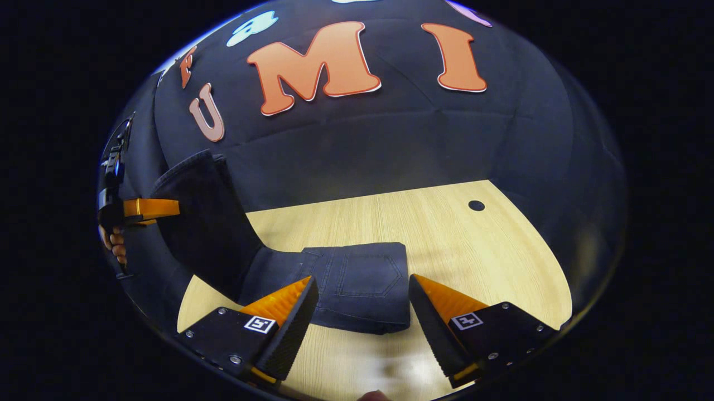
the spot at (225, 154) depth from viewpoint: 21 in
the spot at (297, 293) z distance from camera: 4 in
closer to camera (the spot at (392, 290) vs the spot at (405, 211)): the spot at (392, 290)
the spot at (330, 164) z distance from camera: 21 in
